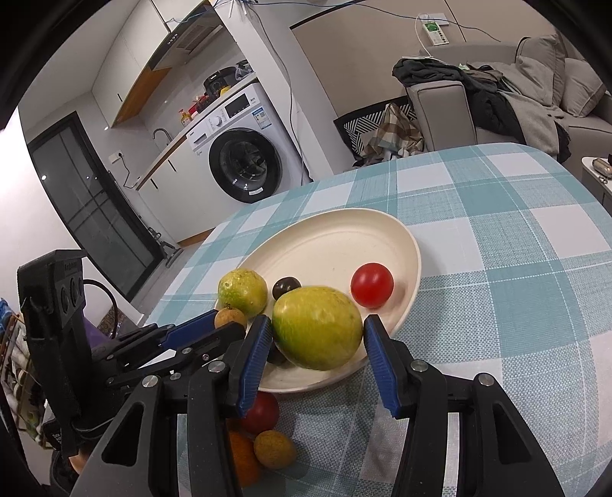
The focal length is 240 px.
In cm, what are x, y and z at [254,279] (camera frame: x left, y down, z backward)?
(5.6, 1.3, -20.4)

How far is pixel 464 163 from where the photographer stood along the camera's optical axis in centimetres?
26.7

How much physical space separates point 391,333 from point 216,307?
6.75 inches

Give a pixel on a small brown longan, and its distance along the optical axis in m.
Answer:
(229, 316), 0.174 m

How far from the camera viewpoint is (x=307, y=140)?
107.4 cm

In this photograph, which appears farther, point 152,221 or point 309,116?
point 152,221

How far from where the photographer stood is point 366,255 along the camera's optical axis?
21.5 cm

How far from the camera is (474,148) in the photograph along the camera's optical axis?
287mm

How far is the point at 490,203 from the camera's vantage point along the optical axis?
0.630 feet

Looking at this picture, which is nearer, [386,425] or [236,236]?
[386,425]

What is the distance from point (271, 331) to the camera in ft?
0.379

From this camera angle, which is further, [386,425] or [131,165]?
[131,165]

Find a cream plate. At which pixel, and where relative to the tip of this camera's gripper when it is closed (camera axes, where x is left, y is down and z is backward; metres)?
(336, 244), offset (-0.019, -0.057, -0.115)

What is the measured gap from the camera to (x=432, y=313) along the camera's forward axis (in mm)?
147

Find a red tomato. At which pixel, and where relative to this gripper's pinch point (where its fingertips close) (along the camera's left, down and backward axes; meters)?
(372, 284), offset (-0.036, -0.023, -0.025)

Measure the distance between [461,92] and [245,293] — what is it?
2.885 ft

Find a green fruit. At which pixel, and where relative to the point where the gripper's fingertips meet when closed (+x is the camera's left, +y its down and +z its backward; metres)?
(243, 292), offset (0.065, -0.012, -0.064)

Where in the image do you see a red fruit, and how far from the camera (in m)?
(262, 410), 0.123 m

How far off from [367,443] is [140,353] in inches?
6.85

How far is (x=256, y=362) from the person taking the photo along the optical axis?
8.5 centimetres

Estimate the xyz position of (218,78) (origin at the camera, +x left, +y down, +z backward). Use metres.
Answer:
(0.666, -1.255, -1.098)

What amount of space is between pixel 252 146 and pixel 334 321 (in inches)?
56.31
